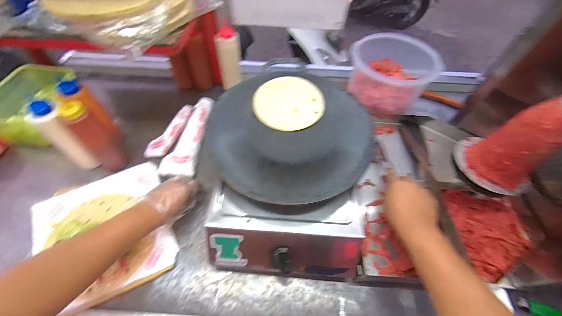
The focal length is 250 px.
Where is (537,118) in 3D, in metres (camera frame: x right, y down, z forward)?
(0.381, -0.058, 0.364)

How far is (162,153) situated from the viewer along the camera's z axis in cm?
61.7

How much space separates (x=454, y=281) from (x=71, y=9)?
0.751m

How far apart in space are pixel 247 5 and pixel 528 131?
637 millimetres

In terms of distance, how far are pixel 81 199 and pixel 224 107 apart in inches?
15.68

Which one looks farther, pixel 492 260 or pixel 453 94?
pixel 453 94

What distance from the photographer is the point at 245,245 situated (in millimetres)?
586

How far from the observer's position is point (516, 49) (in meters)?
0.485

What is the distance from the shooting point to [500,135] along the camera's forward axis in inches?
16.39

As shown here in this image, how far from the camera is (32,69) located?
70.5 centimetres

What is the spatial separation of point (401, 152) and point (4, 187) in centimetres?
98.5

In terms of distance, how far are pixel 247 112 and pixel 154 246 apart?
339 millimetres

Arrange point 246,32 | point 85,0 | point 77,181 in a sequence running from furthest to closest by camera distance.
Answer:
1. point 246,32
2. point 77,181
3. point 85,0

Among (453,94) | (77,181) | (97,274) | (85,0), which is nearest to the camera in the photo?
(97,274)

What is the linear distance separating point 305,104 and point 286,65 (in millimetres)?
134

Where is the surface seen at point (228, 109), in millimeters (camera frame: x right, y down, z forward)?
(-110, -101, 514)

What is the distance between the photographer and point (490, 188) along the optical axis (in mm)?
439

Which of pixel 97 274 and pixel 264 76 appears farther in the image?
pixel 264 76

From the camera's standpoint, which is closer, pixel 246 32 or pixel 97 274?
pixel 97 274

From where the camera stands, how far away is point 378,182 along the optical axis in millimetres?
569

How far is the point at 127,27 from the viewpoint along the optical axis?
404 mm

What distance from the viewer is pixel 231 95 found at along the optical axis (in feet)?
1.779

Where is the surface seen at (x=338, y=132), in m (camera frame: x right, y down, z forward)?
(0.117, -0.051, 0.497)
